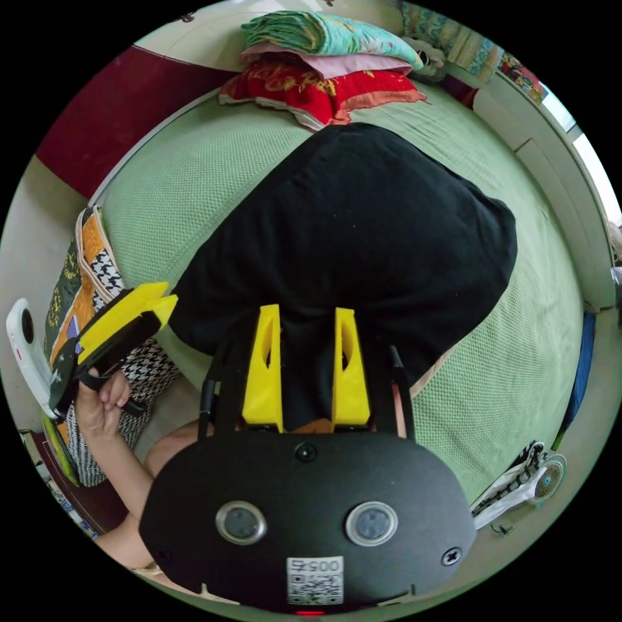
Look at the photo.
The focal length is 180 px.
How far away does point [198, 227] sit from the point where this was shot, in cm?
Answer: 28.3 cm
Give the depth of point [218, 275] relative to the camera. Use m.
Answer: 0.199 m
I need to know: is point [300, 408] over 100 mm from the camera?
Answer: yes
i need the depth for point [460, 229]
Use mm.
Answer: 158 mm
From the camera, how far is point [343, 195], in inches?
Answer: 6.8 in
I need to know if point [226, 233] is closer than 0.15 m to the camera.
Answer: no
